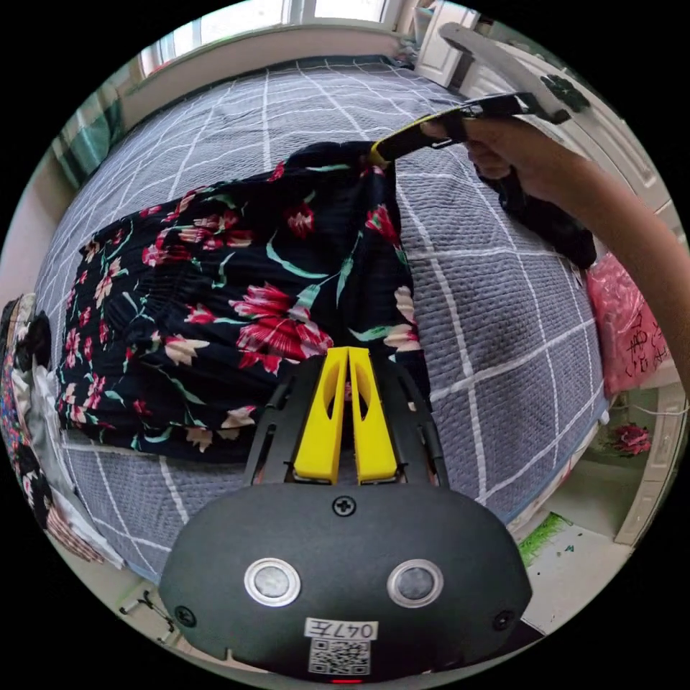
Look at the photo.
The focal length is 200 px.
How much distance separates the camera from the spot at (225, 394)?
(A) 15.0 cm (B) 22.1 cm
Answer:
A
Estimate the distance between the camera and the spot at (470, 243).
(A) 23.0 cm (B) 13.1 cm (C) 70.8 cm (D) 40.4 cm
Answer:
A
Figure out whether the spot at (208, 221) or the spot at (430, 225) is nearer the camera.
(A) the spot at (430, 225) (B) the spot at (208, 221)
Answer:
B
what depth is the spot at (498, 415) at
(A) 77.4 cm (B) 20.2 cm (C) 39.5 cm (D) 10.3 cm
Answer:
B
